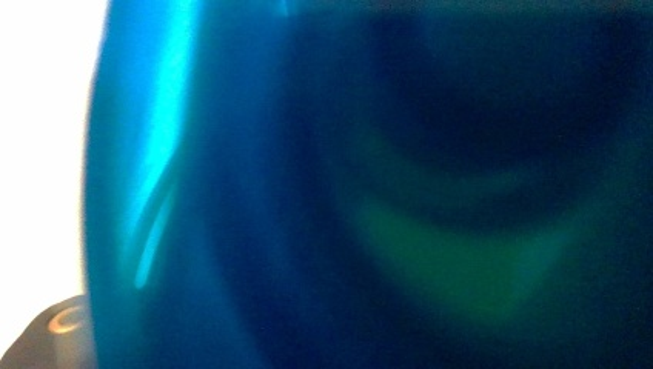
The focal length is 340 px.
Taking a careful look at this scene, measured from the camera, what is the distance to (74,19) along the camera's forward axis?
281 mm

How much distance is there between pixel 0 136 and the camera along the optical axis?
258mm
